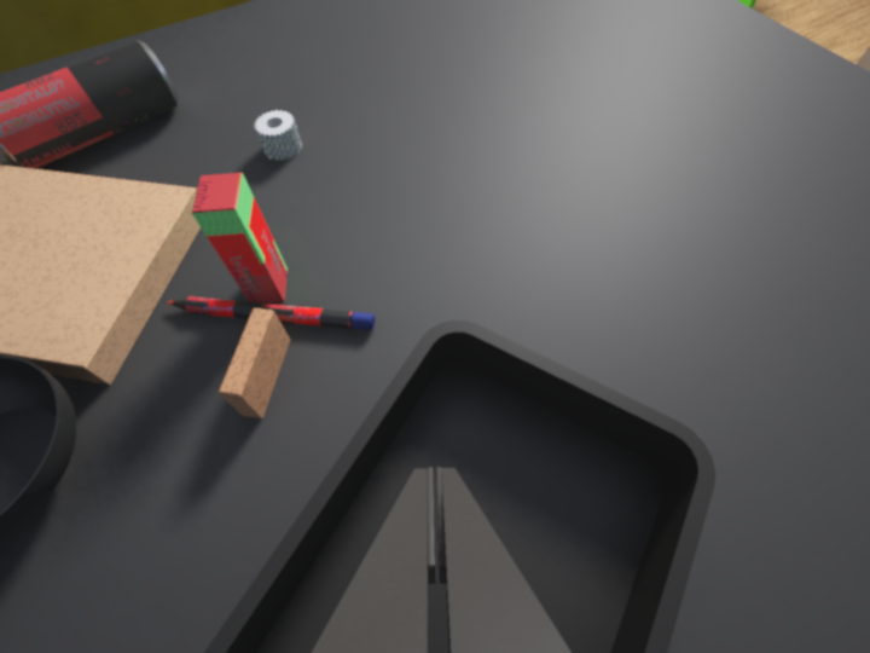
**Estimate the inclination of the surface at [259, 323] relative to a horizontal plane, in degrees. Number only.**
1

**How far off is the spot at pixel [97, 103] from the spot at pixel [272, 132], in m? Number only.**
0.139

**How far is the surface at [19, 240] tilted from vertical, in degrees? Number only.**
90

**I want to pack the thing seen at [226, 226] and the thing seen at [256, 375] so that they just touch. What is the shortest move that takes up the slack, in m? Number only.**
0.027

